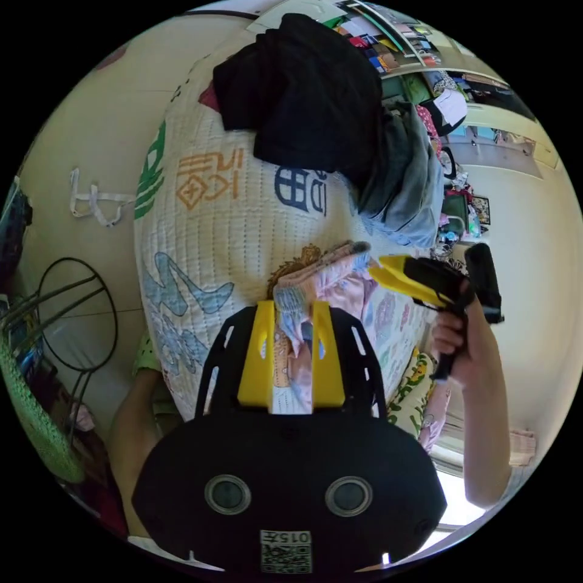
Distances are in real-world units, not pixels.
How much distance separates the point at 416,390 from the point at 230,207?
136.3 cm

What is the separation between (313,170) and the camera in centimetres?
14.6

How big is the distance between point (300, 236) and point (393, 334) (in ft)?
1.498

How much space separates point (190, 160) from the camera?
9.3cm

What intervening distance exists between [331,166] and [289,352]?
185 mm

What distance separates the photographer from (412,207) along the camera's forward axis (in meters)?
0.160

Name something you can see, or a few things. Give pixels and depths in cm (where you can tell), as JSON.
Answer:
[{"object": "grey-blue denim garment", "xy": [407, 176], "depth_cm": 13.9}, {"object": "black garment", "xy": [303, 91]}, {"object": "pink heart pants", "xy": [331, 285]}, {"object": "white quilted cover", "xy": [213, 243], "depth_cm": 11.3}]

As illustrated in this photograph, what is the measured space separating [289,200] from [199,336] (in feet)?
0.450

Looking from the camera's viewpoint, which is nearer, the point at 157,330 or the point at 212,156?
the point at 212,156

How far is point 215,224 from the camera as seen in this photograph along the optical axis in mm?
111

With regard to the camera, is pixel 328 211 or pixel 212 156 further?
pixel 328 211

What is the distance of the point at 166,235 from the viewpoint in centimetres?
11.0

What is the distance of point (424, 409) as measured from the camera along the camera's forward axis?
2.633 feet

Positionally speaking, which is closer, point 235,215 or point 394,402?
point 235,215

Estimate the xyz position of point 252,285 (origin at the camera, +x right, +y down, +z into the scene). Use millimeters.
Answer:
(-32, -10, 132)

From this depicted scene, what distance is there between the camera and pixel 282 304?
13.9 cm

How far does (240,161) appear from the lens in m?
0.104

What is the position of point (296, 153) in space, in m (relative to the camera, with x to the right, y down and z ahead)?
(0.002, -0.111, 0.104)
